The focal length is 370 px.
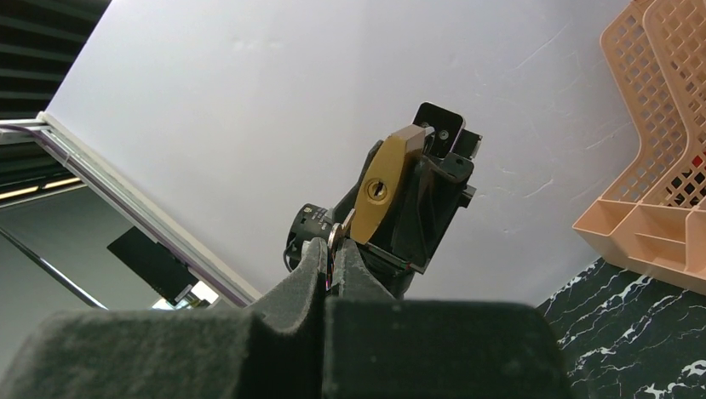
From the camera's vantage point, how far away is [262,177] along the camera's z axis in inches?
28.39

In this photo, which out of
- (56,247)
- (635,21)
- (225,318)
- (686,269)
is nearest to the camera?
(225,318)

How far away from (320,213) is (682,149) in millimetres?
613

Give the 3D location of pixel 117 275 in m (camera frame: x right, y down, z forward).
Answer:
(-1.960, 0.630, 3.039)

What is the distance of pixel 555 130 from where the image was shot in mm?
635

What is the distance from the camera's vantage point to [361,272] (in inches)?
4.03

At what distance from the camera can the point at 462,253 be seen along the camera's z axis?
2.335ft

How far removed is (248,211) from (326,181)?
174 mm

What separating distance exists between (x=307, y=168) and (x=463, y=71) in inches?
12.85

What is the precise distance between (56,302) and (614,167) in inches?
135.68

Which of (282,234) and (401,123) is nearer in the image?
(401,123)

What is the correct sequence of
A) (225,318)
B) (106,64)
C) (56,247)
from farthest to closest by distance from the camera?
(56,247) → (106,64) → (225,318)

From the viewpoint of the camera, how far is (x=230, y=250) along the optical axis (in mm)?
771

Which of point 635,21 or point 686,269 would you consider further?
point 635,21

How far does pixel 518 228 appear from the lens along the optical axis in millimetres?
686

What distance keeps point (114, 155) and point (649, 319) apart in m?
0.951

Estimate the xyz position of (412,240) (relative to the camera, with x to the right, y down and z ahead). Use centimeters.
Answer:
(3.6, 2.5, 22.6)

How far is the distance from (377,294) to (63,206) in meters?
4.032

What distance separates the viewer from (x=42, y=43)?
6.929 feet

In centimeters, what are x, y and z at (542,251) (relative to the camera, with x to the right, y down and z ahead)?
(35.9, 9.8, 69.2)

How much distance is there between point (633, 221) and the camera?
51.4 cm

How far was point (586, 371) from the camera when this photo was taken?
49.6cm

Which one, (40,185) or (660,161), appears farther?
(40,185)
